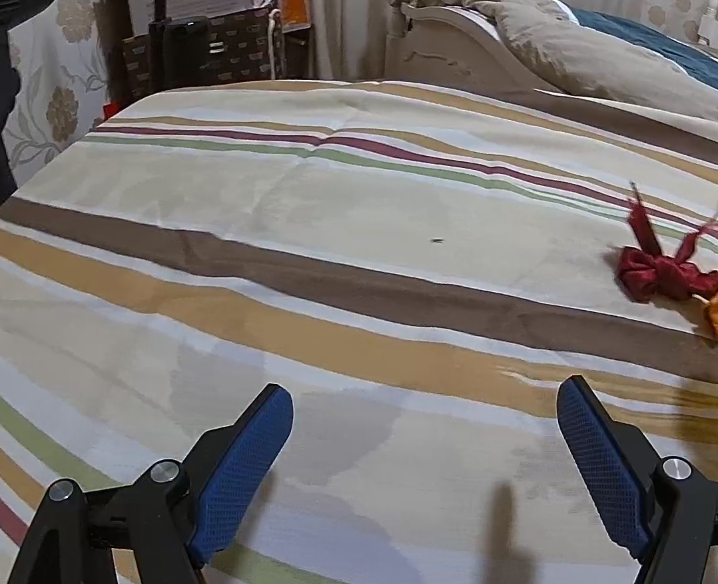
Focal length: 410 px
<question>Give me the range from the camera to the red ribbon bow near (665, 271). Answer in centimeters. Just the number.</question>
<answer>17.5</answer>
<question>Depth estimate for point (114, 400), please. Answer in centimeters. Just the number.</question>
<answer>14.9</answer>
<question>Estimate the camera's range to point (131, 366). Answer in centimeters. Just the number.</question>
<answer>16.1</answer>
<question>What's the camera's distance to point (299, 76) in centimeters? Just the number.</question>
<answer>164.9</answer>
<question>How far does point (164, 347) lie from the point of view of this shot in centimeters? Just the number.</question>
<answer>16.8</answer>
